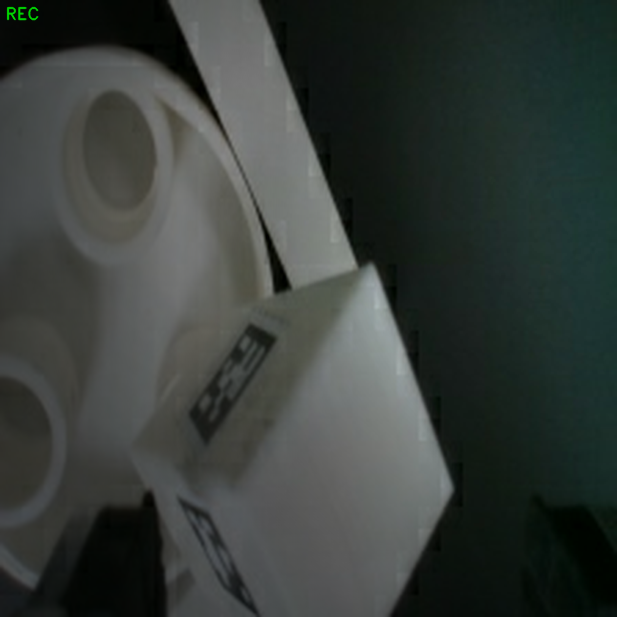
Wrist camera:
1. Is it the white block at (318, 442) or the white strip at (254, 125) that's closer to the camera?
the white block
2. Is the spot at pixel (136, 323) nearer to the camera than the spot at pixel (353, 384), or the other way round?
the spot at pixel (353, 384)
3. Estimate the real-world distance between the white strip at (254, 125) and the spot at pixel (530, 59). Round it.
approx. 5 in
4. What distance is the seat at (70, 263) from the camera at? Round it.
approx. 6 in
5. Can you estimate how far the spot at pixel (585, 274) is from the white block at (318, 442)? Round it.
approx. 7 in
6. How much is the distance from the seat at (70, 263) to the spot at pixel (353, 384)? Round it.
approx. 4 in
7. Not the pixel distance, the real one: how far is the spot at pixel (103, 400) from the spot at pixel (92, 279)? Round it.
approx. 1 in
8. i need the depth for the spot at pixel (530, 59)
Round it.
approx. 7 in
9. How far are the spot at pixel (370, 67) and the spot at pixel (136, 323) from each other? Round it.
approx. 4 in
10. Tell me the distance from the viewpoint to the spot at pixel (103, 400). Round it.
approx. 6 in
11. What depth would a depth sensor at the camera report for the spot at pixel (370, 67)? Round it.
approx. 6 in
